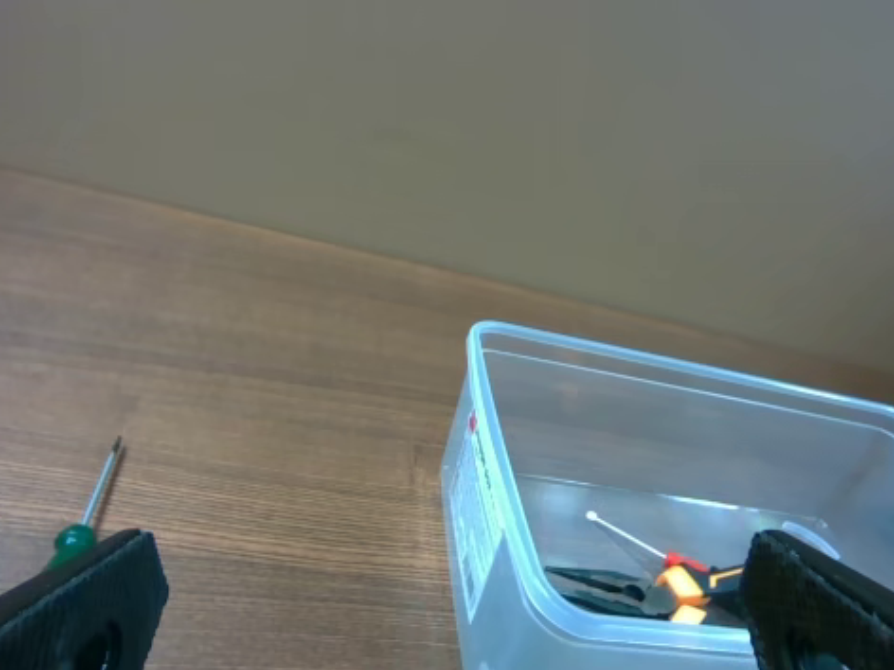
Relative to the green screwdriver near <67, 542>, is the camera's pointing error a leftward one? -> No
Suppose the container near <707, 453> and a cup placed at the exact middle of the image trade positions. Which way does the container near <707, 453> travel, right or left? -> Left
